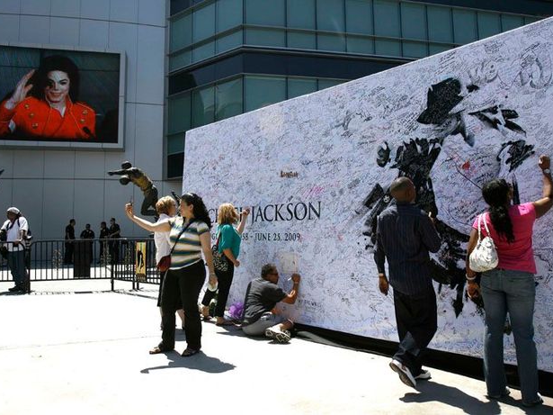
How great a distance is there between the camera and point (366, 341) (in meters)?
5.71

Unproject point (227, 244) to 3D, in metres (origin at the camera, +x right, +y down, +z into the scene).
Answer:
(-0.68, 0.51, 6.91)

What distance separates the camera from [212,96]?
72.9 ft

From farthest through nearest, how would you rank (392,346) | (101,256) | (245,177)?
(101,256)
(245,177)
(392,346)

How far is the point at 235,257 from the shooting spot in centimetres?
697

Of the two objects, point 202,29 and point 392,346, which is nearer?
point 392,346

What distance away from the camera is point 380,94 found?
224 inches

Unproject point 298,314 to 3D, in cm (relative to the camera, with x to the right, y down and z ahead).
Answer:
(29, 143, 665)

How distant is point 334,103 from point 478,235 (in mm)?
2918

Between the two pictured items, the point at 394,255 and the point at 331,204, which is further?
the point at 331,204

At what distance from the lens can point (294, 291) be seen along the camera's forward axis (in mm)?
6529

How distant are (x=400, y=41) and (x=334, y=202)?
1847 centimetres

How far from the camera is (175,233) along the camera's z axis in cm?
563

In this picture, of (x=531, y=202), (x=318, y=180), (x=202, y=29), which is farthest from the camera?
(x=202, y=29)

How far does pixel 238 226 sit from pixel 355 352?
2693mm

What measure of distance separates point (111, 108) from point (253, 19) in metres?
7.79

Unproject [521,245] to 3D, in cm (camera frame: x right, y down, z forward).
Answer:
(188, 29, 381)

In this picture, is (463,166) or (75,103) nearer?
(463,166)

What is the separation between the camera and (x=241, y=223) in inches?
289

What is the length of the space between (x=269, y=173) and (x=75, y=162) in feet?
60.2

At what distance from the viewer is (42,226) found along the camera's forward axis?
22.5 metres

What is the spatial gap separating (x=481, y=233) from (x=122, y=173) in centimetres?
841

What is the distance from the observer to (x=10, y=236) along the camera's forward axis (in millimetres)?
11033
